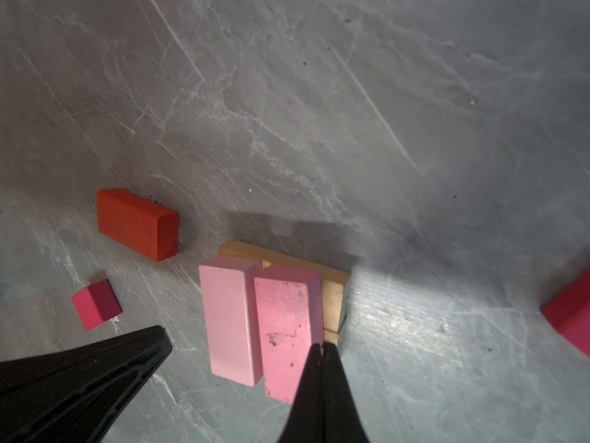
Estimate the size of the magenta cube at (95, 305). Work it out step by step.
True span ≈ 3.2 cm
Edge pixels: (78, 313), (115, 296)
Span in the image = √((115 − 78)² + (313 − 296)²) = 41 px
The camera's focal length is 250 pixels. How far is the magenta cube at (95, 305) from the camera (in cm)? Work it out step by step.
Depth = focal length × true span / span in the image = 250 × 3.2 / 41 = 19.5 cm
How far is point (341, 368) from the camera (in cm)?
7.8
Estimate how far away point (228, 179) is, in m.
0.149
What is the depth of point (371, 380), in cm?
13.7
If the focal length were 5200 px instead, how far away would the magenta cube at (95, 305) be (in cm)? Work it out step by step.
Depth = focal length × true span / span in the image = 5200 × 3.2 / 41 = 405.9 cm
